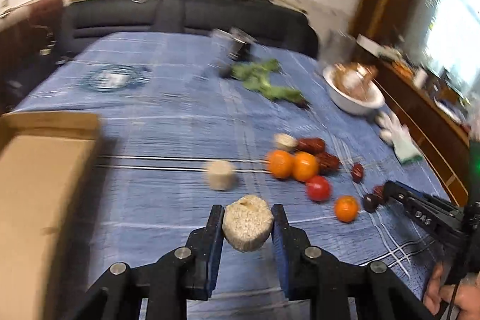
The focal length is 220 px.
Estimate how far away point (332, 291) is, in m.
0.056
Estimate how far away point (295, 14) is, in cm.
117.6
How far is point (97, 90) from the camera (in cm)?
30.7
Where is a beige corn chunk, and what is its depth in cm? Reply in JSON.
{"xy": [246, 227], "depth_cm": 10.1}
